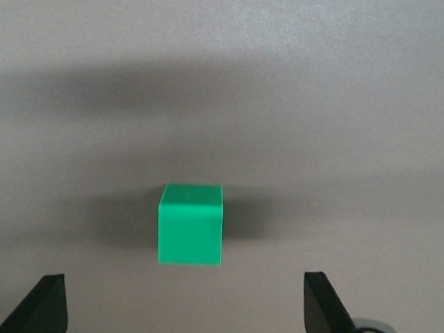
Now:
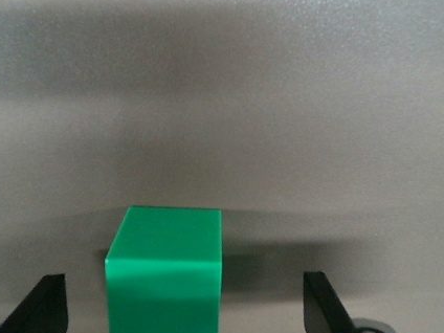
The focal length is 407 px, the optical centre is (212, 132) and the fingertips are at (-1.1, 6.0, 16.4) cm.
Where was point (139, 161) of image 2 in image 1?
[172, 156]
